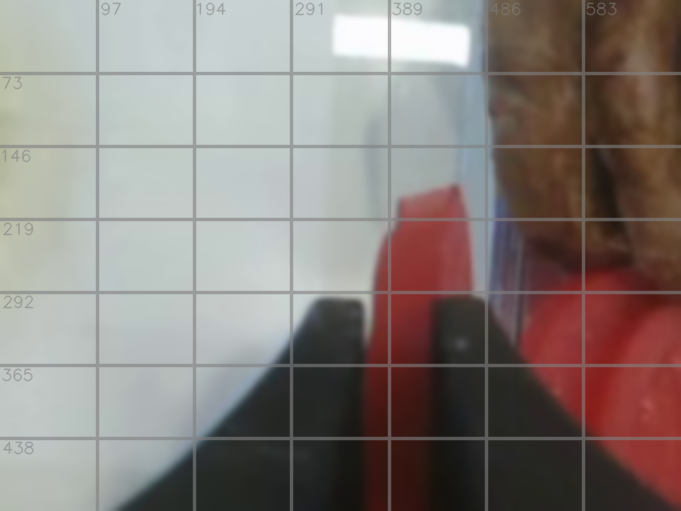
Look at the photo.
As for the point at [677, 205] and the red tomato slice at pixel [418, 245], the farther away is the point at [677, 205].
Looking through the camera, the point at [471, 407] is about 9.1 centimeters away.
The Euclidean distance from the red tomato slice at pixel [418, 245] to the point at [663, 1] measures 11.0 centimeters.
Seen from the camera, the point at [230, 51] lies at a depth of 27.6 centimeters.
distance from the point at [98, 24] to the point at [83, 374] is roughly 9.2 centimeters
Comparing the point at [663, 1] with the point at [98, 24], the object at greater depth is the point at [98, 24].
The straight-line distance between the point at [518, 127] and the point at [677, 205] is 4.1 centimeters.
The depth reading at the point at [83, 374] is 27.7 centimeters.
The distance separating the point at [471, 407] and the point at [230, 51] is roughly 20.1 centimeters.
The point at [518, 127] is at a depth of 19.9 centimeters.
